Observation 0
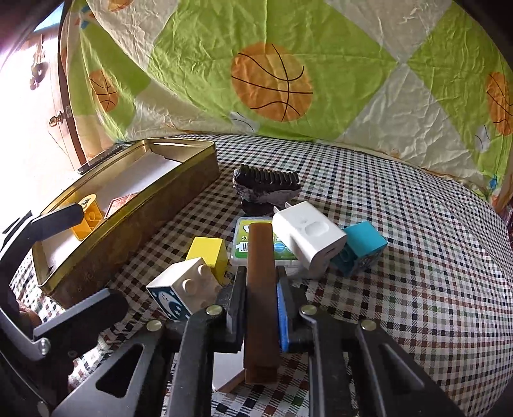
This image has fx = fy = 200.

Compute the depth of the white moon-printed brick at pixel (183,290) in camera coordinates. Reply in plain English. The distance from the camera to the white moon-printed brick at pixel (183,290) is 10.1cm.
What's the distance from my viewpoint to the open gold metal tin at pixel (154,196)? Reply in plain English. The depth of the open gold metal tin at pixel (154,196) is 18.4cm.
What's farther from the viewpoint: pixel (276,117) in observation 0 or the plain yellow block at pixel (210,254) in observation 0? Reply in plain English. Between pixel (276,117) in observation 0 and the plain yellow block at pixel (210,254) in observation 0, the more distant from the lens is pixel (276,117) in observation 0.
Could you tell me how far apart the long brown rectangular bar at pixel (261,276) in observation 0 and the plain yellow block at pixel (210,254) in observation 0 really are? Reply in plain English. A string stretched from the long brown rectangular bar at pixel (261,276) in observation 0 to the plain yellow block at pixel (210,254) in observation 0 would measure 5.3cm.
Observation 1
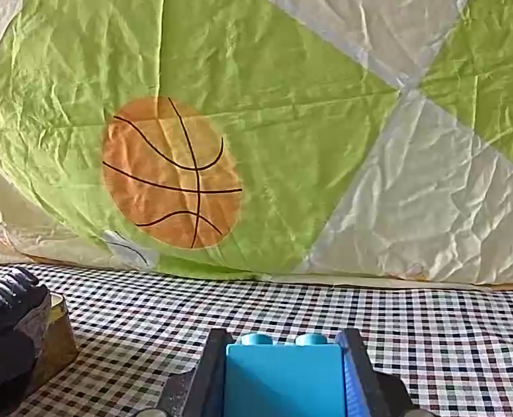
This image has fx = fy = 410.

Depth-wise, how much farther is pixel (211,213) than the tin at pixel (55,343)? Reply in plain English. With the tin at pixel (55,343) set to zero depth, pixel (211,213) sits at 13.1cm.
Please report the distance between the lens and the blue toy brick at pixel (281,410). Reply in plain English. The blue toy brick at pixel (281,410) lies at roughly 9.3cm from the camera.
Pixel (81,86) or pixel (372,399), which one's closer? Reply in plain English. Weighing pixel (372,399) against pixel (81,86) for camera distance, the nearer is pixel (372,399).
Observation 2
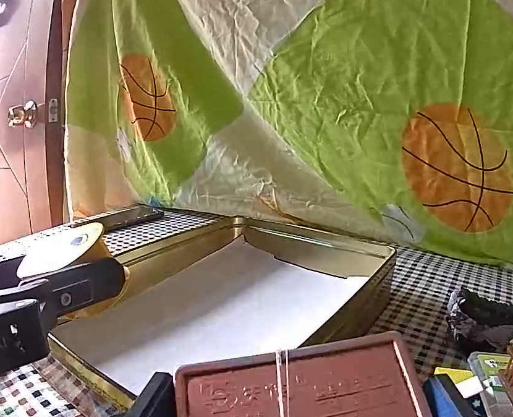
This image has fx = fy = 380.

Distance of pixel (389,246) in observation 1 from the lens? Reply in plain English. Along the camera's viewing axis, pixel (389,246) in observation 1 is 40.3cm out.
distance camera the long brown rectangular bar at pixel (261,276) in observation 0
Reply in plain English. Along the camera's viewing axis, the long brown rectangular bar at pixel (261,276) in observation 0 is 10.5cm out.
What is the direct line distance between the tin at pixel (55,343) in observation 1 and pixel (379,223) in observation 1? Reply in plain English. Measured point to point, the tin at pixel (55,343) in observation 1 and pixel (379,223) in observation 1 are 31.6cm apart.
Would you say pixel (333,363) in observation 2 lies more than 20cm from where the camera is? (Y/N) N
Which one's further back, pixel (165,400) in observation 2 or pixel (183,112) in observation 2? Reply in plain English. Depth comparison of pixel (165,400) in observation 2 and pixel (183,112) in observation 2: the farther is pixel (183,112) in observation 2.
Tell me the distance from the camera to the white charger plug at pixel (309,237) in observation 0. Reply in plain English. The distance from the camera to the white charger plug at pixel (309,237) in observation 0 comes out to 12.9cm.
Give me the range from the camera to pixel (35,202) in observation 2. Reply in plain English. The depth at pixel (35,202) in observation 2 is 82.5cm.
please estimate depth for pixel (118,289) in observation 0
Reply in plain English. Pixel (118,289) in observation 0 appears at a camera distance of 14.2cm.
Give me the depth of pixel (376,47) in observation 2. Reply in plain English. The depth at pixel (376,47) in observation 2 is 44.7cm.
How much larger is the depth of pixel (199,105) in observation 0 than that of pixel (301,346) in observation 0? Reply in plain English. Along the optical axis, pixel (199,105) in observation 0 lies beyond pixel (301,346) in observation 0 by 31.0cm.
